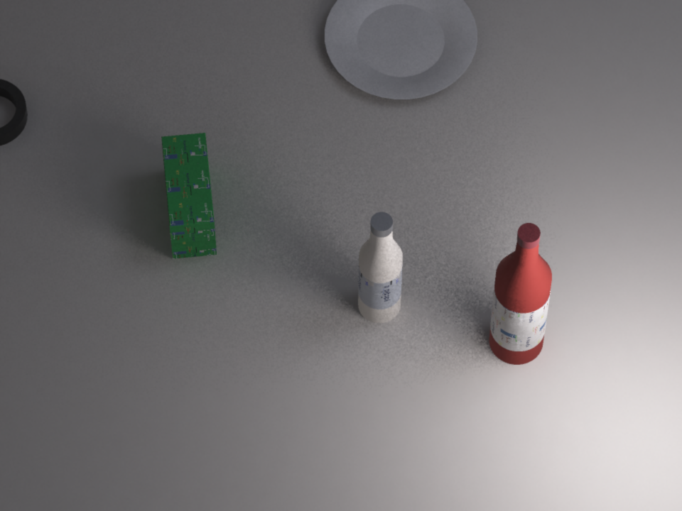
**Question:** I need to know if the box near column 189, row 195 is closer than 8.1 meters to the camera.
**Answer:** Yep

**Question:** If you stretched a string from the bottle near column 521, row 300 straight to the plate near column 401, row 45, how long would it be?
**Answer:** That's roughly 0.58 meters.

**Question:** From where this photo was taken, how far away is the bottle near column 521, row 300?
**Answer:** Roughly 3.76 meters.

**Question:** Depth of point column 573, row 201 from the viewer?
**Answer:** I'd say 4.05 meters.

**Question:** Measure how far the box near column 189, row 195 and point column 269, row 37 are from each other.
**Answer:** Close to 0.36 meters.

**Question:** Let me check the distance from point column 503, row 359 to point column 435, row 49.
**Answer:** roughly 0.53 meters

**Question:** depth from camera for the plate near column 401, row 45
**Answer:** It's roughly 4.18 meters from the lens.

